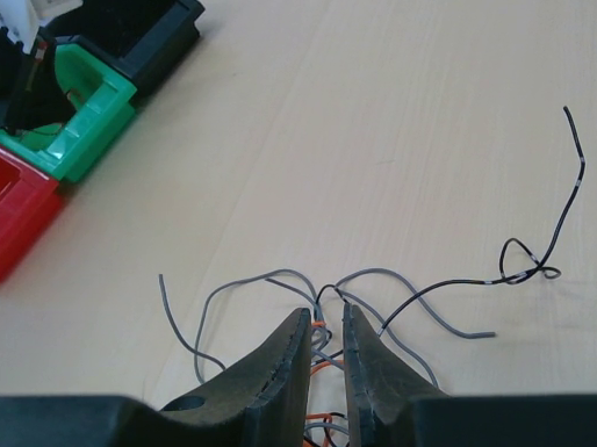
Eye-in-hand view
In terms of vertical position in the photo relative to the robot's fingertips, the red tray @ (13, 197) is further up.
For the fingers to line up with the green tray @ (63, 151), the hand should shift 10.1 inches to the left.
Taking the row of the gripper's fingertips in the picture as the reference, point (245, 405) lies below it.
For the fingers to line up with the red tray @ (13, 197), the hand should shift 11.4 inches to the left.
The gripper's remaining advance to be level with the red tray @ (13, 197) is 8.9 inches.
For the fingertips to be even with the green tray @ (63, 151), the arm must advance 10.7 inches.
